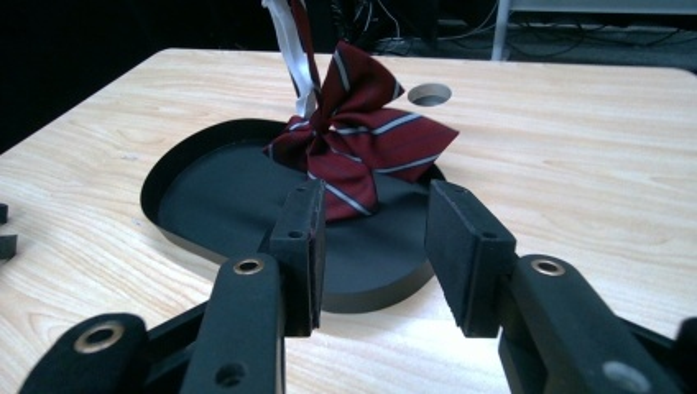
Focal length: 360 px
1. Is point column 378, row 324 more remote from the camera than the black oval tray @ column 204, row 204?
No
2. Is point column 133, row 148 more remote from the camera than point column 633, row 212?
Yes
3. Is point column 137, row 171 more remote from the camera than point column 622, row 54?
No
4. Kindly provide the distance between point column 133, row 148 and the black oval tray @ column 204, row 204. [mm] Answer in a sentence.
The segment joining point column 133, row 148 and the black oval tray @ column 204, row 204 has a length of 180 millimeters.
5. What is the true 3D distance from point column 622, row 54 to point column 378, row 324? [mm] Answer in a sentence.
Between point column 622, row 54 and point column 378, row 324, the distance is 1795 millimeters.
6. What's the camera depth reading for point column 51, row 227? [mm] Answer in a sentence.
The scene depth at point column 51, row 227 is 374 millimeters.
7. Taking 100 millimeters as the threshold, is point column 487, row 123 beyond it from the camera?
Yes
